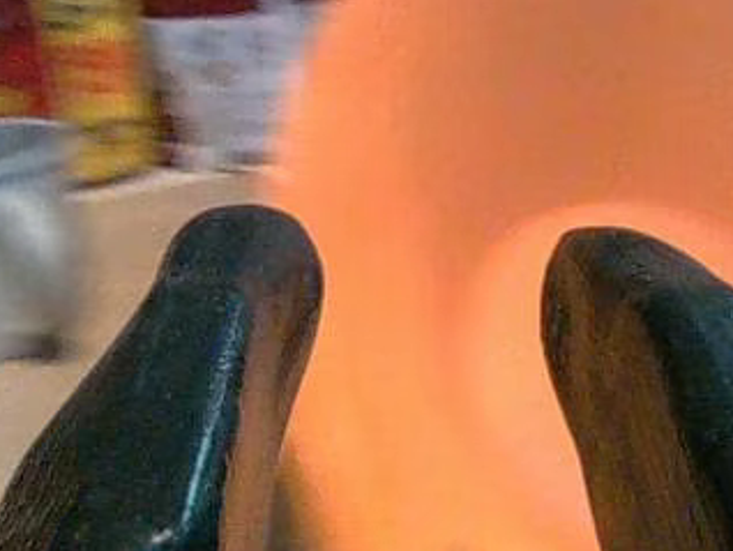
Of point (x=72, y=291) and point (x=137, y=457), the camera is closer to point (x=137, y=457).
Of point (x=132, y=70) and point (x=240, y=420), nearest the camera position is point (x=240, y=420).
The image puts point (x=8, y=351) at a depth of 0.339 metres.
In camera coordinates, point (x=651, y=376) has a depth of 0.075 metres.
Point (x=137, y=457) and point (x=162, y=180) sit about 0.472 metres from each other.
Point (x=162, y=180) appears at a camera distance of 0.520 metres.
